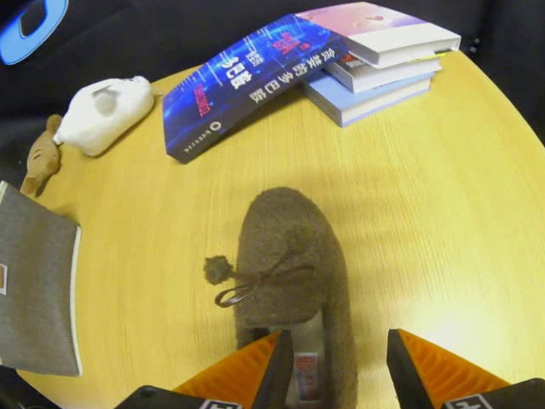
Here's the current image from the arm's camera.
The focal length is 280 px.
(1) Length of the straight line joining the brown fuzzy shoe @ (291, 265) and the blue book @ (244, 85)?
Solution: Approx. 0.254m.
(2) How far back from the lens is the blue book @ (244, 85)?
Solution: Approx. 0.315m.
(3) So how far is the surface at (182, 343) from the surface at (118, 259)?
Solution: Approx. 0.164m.
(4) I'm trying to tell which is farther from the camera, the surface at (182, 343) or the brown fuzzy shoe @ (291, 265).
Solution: The surface at (182, 343).
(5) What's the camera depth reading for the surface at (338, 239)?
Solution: Approx. 0.256m.
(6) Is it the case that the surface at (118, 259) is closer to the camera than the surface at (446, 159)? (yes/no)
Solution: No.
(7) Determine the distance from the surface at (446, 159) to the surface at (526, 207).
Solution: Approx. 0.111m.
